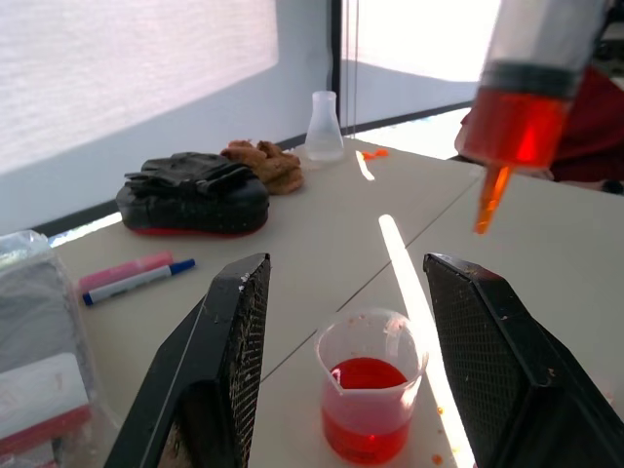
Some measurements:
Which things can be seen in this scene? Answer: A cup of red liquid, a syringe, two markers, a clear plastic bag, a black item with a red base, a brown cloth, a conical flask and gripper fingers are in view.
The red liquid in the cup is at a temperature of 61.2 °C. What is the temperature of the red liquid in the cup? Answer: 61.2 °C
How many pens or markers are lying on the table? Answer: Two
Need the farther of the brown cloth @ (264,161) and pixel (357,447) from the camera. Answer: brown cloth @ (264,161)
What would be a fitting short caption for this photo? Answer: Robot gripper reaching for a cup
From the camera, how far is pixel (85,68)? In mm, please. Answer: 689
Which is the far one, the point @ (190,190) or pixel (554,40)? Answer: point @ (190,190)
